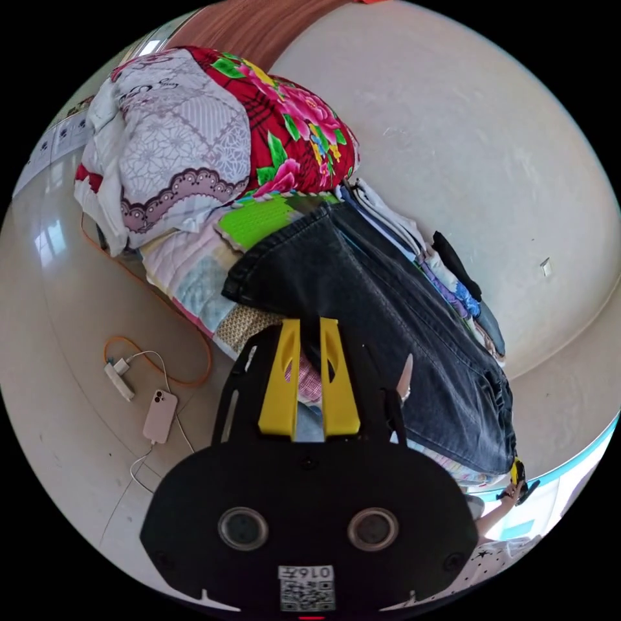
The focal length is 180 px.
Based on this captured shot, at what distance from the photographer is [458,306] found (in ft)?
2.790

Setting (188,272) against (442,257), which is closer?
(188,272)

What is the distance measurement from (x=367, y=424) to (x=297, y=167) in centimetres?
47.0

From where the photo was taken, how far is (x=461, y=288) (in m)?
0.784

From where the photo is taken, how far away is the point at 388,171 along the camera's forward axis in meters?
0.916

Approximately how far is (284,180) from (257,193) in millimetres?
71

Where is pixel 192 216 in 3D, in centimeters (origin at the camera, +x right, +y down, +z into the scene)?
(-18.3, -15.3, 21.7)

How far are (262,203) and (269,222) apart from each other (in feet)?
0.222

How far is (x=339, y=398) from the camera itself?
7.2 cm

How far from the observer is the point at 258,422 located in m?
0.061

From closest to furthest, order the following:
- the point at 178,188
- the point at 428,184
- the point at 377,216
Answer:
the point at 178,188, the point at 377,216, the point at 428,184

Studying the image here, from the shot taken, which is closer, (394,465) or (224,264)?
(394,465)

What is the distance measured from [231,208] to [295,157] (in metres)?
0.187

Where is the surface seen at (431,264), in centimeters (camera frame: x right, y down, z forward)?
(61.1, -27.0, 79.6)

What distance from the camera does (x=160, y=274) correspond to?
0.226 meters

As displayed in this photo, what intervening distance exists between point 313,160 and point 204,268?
1.446 feet

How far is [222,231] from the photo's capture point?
0.825ft

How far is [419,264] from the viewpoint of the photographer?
2.736 ft

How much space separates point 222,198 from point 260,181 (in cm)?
8.5

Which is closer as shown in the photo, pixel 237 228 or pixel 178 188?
pixel 178 188

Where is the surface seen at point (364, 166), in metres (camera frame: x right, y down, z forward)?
(0.350, -1.004, 0.943)

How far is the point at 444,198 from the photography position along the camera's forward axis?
0.878 metres

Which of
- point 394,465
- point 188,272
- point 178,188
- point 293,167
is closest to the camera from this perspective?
point 394,465
